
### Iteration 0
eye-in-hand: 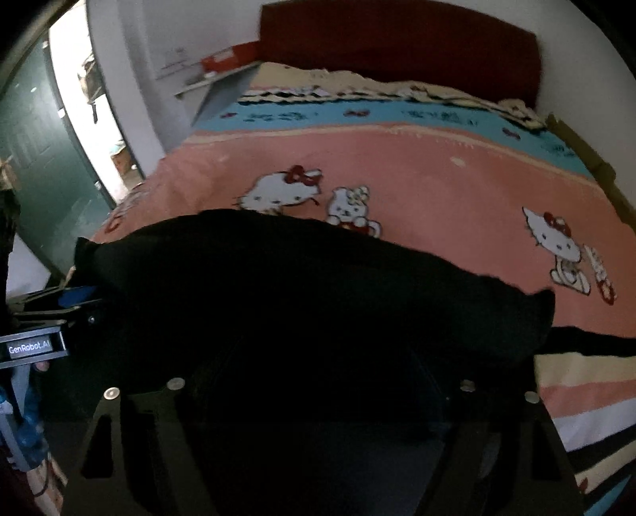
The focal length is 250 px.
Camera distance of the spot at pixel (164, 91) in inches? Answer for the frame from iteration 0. 28.3 inches
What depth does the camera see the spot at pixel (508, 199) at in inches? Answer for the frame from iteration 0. 14.8 inches

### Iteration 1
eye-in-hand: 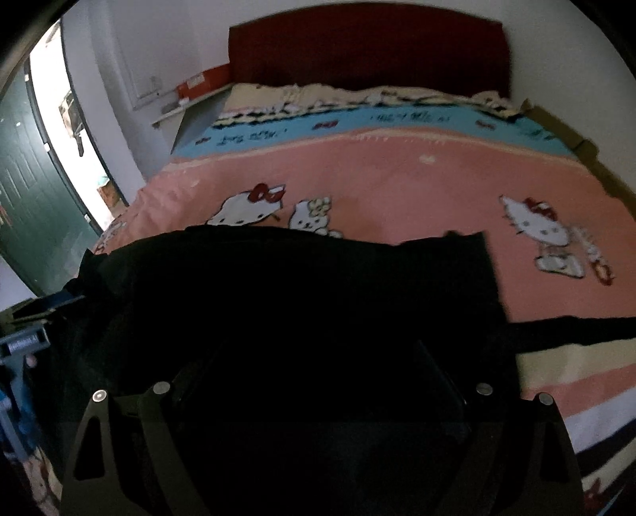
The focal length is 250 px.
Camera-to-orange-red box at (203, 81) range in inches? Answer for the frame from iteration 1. 33.1 inches
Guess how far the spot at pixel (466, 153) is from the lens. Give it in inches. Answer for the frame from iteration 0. 18.7 inches
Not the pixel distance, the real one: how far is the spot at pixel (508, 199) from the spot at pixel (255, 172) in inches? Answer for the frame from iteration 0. 20.3 inches
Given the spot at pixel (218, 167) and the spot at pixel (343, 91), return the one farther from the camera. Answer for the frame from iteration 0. the spot at pixel (343, 91)
